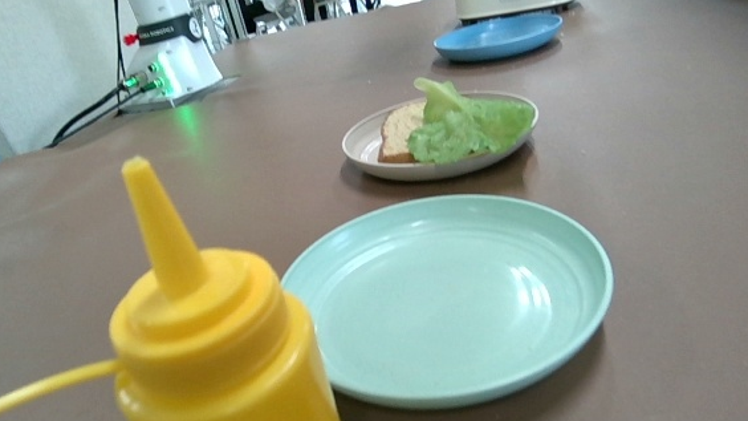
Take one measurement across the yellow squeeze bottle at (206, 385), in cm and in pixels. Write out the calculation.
Physical size ≈ 4.1 cm
Opposite edges: (122, 411), (317, 352)
Apparent size = √((317 − 122)² + (411 − 352)²) = 204 px
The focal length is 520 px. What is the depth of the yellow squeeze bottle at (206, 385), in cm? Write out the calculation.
Depth = focal length × physical size / apparent size = 520 × 4.1 / 204 = 10.5 cm
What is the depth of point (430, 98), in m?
0.532
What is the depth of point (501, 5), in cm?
98.1
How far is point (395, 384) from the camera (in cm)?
26.0
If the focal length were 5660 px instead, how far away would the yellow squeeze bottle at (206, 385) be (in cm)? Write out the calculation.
Depth = focal length × physical size / apparent size = 5660 × 4.1 / 204 = 113.8 cm
